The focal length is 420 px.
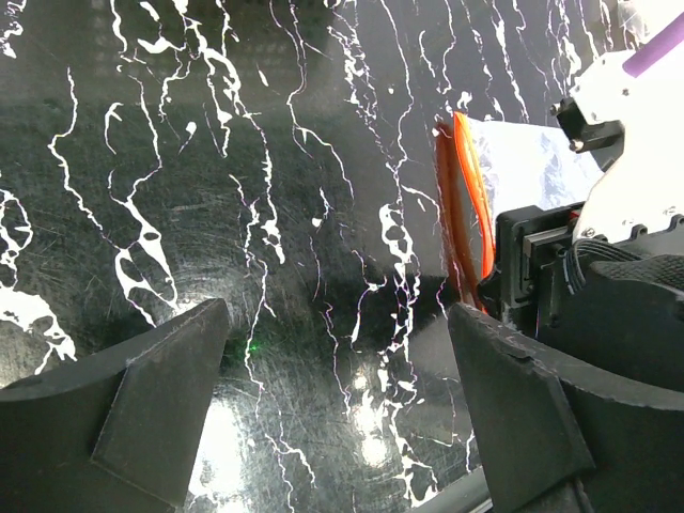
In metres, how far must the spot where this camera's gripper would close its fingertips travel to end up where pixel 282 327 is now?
0.101

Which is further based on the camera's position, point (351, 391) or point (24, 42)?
point (351, 391)

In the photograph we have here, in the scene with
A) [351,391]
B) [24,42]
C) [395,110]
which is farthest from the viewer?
[395,110]

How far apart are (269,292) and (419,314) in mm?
113

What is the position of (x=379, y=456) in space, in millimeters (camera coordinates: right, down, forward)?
(23, 125, 264)

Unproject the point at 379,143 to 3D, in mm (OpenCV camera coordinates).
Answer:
(26, -84, 300)

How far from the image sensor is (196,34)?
0.240m

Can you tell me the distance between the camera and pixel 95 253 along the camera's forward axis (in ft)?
0.652

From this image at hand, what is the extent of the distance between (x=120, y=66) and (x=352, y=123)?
14.3 centimetres

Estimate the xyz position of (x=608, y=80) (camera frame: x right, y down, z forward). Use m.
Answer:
(0.108, -0.073, 0.168)

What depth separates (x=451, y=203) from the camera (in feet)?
1.081

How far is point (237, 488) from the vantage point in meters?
0.217

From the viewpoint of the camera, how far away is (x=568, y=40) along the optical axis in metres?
0.464

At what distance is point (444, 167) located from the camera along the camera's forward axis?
33.1 cm

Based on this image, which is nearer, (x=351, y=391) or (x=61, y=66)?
(x=61, y=66)

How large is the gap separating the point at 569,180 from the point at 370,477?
1.138 feet

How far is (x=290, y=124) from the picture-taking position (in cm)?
26.4

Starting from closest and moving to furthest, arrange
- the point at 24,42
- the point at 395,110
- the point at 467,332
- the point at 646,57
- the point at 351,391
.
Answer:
the point at 467,332 < the point at 646,57 < the point at 24,42 < the point at 351,391 < the point at 395,110

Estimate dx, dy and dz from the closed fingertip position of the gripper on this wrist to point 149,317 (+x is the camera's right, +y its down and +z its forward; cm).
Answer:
(-9.5, 0.9, 5.8)

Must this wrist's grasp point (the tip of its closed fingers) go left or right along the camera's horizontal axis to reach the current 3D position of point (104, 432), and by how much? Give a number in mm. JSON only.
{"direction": "left", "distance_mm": 40}

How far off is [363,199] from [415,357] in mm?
115

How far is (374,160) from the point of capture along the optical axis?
29.5 cm

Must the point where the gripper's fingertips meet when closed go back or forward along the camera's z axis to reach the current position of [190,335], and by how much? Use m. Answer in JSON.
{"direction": "back", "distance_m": 0.036}

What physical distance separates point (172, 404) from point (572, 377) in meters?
0.092

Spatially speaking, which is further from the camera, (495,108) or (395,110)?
(495,108)

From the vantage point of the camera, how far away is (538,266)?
8.03 inches
